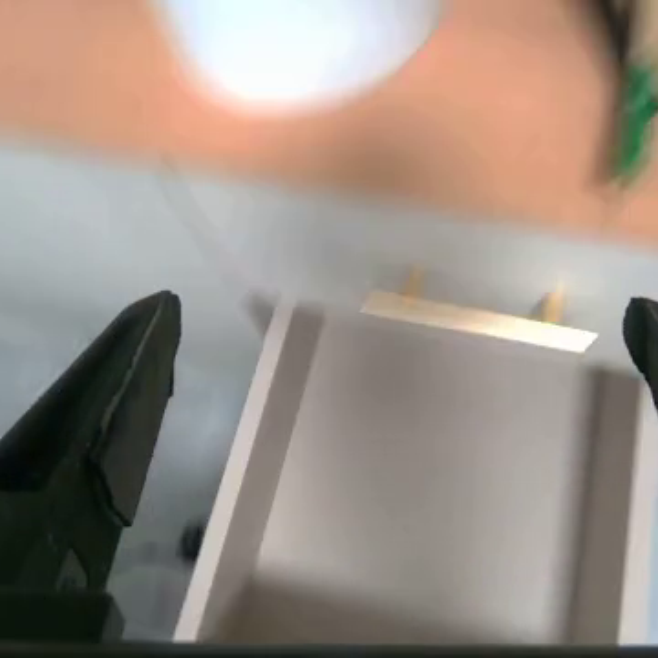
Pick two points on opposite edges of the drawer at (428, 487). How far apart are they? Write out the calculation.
Real size ≈ 36.1 cm
Endpoints: (226, 471), (652, 506)
Apparent size = √((652 − 226)² + (506 − 471)²) = 427 px
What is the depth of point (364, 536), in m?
0.632
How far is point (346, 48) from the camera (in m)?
0.292
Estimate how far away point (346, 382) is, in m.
0.667
